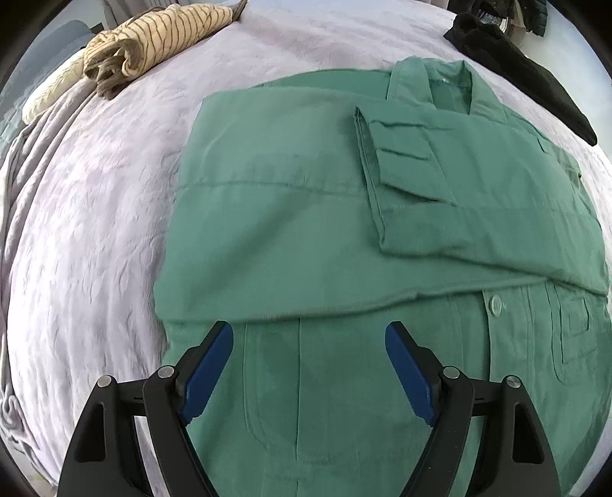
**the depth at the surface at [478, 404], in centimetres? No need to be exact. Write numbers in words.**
five centimetres

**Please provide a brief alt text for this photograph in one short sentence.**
A robotic gripper is positioned over a partly folded garment on a pale bedspread.

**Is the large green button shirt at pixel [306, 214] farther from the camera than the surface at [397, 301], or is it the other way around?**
the large green button shirt at pixel [306, 214]

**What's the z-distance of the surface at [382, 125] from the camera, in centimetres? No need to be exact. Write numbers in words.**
sixteen centimetres

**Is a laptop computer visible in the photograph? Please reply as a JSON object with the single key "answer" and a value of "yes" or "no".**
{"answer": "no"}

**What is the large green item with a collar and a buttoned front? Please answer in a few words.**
A button-up shirt

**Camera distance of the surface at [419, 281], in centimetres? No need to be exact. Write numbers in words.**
fourteen centimetres

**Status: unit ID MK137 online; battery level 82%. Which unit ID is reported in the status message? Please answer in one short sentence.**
The reported unit ID is MK137.

